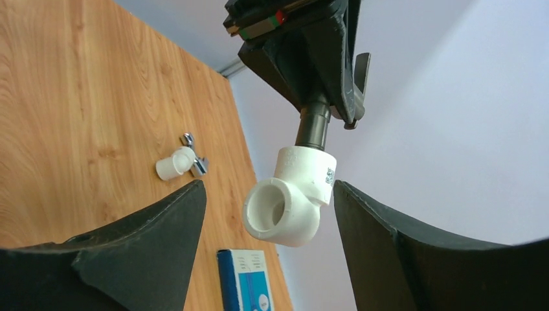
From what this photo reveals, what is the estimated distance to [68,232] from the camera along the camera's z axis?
0.980 ft

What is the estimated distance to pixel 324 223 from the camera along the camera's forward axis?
0.687m

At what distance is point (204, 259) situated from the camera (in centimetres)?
46.4

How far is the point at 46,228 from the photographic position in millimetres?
283

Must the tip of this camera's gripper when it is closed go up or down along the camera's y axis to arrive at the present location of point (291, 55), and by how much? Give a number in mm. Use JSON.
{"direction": "up", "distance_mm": 83}

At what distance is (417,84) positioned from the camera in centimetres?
65.0

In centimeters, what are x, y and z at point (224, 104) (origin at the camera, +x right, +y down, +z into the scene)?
(-12.9, -13.6, 76.6)

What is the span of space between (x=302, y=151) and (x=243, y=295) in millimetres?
386

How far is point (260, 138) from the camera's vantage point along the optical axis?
80.3cm

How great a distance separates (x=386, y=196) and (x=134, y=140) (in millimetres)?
533

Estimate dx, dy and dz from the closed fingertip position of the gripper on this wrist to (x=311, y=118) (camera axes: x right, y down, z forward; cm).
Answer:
(3.2, -4.2, 3.6)

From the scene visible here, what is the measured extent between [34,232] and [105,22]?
370 millimetres

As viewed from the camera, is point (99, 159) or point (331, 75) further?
point (99, 159)

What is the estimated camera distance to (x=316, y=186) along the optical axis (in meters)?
0.166

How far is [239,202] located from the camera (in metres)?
0.631

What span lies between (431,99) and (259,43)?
0.599m

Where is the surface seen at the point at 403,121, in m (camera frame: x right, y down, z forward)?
(0.309, -0.076, 0.650)

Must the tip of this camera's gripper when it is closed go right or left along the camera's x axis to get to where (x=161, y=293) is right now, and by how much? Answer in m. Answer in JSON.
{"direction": "left", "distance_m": 0.031}

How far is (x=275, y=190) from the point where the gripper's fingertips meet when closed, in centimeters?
2.1

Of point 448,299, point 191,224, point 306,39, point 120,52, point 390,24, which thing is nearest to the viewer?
point 448,299

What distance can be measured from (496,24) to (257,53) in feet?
2.286

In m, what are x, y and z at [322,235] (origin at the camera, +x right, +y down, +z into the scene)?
(0.124, 0.201, 0.685)

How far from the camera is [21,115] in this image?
0.995ft

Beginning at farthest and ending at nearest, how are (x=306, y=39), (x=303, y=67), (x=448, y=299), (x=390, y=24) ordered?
1. (x=390, y=24)
2. (x=303, y=67)
3. (x=306, y=39)
4. (x=448, y=299)

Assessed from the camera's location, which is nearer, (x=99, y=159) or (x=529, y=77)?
(x=99, y=159)

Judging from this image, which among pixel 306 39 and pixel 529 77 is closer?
pixel 306 39
